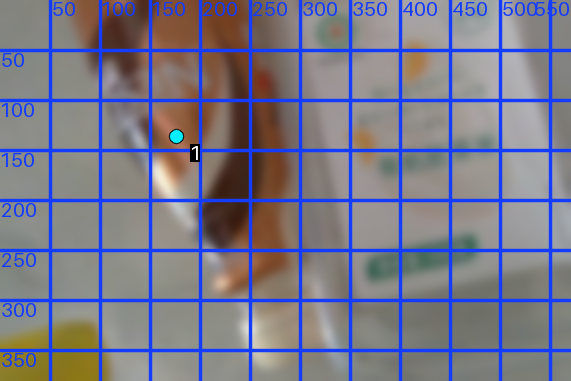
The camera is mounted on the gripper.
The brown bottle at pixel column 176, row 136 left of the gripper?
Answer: yes
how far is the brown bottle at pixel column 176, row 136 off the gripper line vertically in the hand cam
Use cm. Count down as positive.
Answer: -0.7
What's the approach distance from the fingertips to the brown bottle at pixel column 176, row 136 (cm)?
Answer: 7.4
